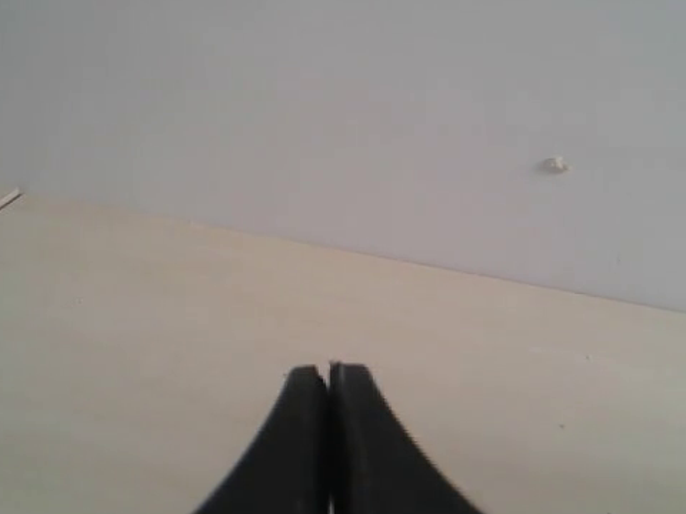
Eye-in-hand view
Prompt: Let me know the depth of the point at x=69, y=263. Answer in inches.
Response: about 24.1 inches

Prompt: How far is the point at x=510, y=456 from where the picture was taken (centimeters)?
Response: about 48.0 centimeters

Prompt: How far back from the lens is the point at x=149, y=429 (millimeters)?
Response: about 446 millimeters

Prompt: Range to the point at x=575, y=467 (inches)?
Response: about 18.9 inches

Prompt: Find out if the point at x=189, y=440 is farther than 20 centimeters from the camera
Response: yep

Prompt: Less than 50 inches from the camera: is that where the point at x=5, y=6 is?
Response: yep

